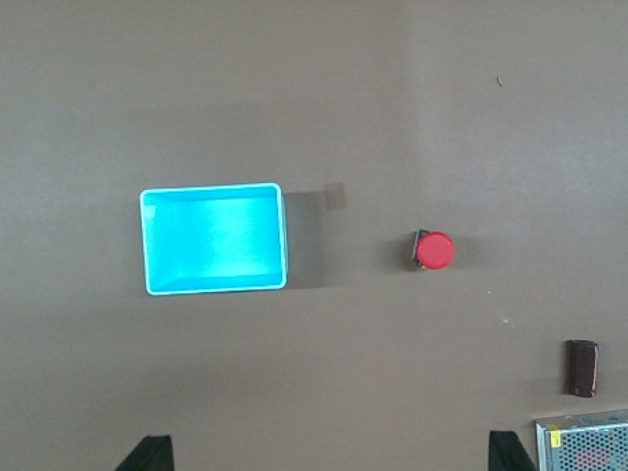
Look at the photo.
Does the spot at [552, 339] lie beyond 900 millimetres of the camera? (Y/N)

N.

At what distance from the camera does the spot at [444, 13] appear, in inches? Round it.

24 inches.

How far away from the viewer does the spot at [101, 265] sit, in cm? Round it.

64 centimetres.

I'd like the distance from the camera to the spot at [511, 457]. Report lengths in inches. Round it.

5 inches.

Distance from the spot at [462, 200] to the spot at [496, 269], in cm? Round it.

9 centimetres.

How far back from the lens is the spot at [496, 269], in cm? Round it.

60 centimetres.

